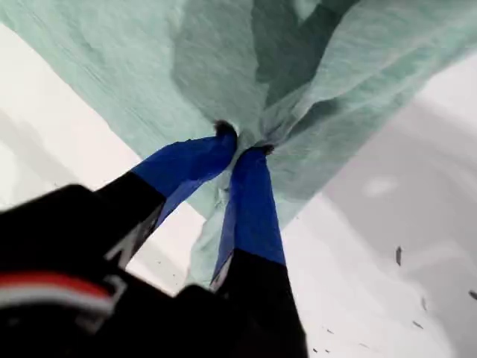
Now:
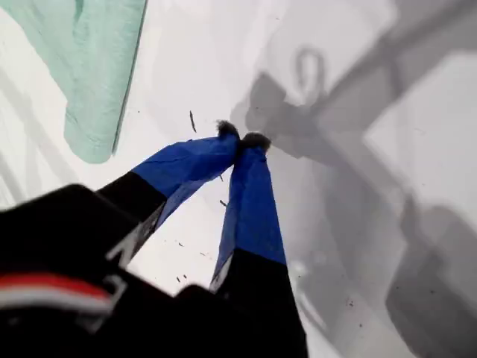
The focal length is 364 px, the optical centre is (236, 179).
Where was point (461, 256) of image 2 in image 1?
out of view
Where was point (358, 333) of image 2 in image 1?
out of view
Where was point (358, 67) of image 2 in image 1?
out of view
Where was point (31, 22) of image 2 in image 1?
[62, 57]
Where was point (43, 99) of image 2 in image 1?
[74, 140]
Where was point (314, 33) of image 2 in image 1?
out of view
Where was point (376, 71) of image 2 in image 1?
out of view
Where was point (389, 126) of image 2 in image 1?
out of view
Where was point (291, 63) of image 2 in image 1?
out of view
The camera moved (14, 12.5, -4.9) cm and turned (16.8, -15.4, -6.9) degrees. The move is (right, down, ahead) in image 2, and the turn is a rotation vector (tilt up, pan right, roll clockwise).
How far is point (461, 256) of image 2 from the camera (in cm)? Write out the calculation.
In image 1: out of view, so can't triangulate
Estimated depth: about 13.7 cm
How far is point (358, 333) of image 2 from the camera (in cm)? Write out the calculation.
In image 1: out of view, so can't triangulate
Estimated depth: about 17.9 cm
